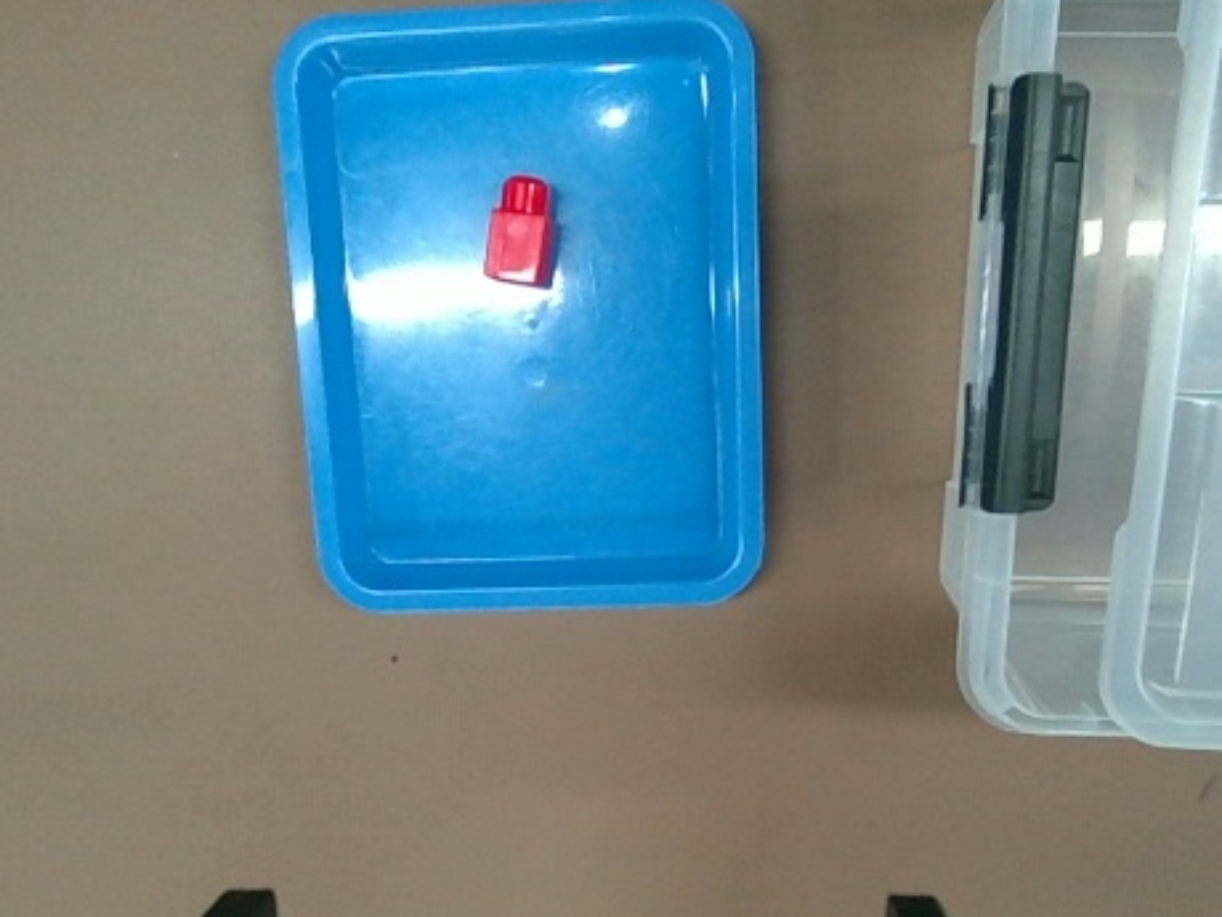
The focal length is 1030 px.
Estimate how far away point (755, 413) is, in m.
0.583
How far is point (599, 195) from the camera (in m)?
0.592
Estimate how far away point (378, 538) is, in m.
0.637
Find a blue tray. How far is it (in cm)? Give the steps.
Position in the image: (522, 447)
Opposite edges: (511, 7), (541, 605)
Size in the image = sqrt((541 - 511)^2 + (605 - 7)^2) = 599 px
Physical size ≈ 33.1 cm
Distance = focal length * physical size / size in the image = 1030 * 33.1 / 599 = 56.9 cm
